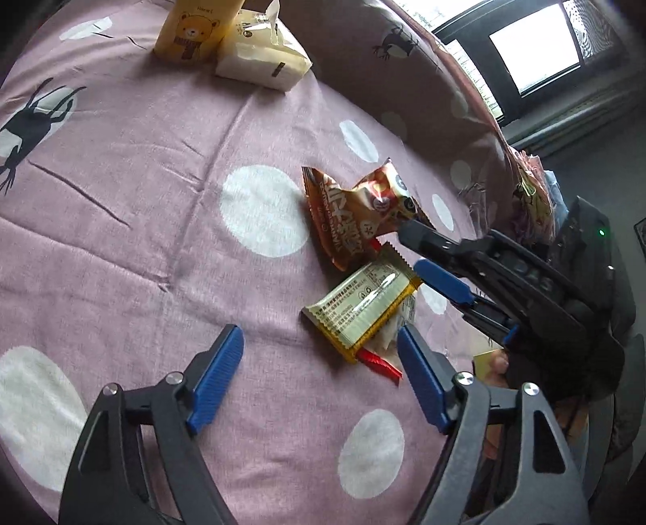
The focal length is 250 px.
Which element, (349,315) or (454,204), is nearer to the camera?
(349,315)

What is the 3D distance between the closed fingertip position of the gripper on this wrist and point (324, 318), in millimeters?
9

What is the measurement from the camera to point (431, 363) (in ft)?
0.271

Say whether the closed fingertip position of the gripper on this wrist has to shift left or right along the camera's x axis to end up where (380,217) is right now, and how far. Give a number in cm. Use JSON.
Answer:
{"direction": "right", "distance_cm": 3.8}

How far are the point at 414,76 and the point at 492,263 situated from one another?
447mm

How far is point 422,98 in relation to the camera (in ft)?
1.245

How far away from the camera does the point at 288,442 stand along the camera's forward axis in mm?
104

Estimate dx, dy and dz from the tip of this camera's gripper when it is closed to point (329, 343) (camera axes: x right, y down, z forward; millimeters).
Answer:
(3, 13, 15)

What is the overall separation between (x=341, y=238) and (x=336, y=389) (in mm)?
98

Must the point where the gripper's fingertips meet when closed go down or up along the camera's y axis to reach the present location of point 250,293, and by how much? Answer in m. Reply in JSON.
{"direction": "up", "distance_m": 0.019}

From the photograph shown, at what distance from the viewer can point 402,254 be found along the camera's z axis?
0.787 feet

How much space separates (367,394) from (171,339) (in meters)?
0.124

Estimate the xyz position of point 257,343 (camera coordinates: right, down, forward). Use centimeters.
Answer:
(-3.4, 4.1, 11.9)

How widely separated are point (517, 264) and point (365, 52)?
42.4 cm

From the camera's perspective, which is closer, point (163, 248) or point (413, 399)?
point (163, 248)

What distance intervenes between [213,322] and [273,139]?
0.488ft

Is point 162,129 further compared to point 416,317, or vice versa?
point 416,317

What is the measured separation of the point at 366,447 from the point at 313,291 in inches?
4.45

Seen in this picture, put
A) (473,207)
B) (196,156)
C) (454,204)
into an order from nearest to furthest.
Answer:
(196,156)
(454,204)
(473,207)

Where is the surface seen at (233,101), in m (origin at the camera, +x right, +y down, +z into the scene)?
(-0.077, -0.139, 0.167)

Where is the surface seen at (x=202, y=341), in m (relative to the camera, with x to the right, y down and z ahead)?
(-0.057, 0.036, 0.101)

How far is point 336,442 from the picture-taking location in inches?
4.68

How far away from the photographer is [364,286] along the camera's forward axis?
161 mm

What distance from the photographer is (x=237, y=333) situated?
106 millimetres

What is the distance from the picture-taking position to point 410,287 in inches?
6.99

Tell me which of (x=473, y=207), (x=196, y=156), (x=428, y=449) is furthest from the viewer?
(x=473, y=207)

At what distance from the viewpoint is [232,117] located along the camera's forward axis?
16.1cm
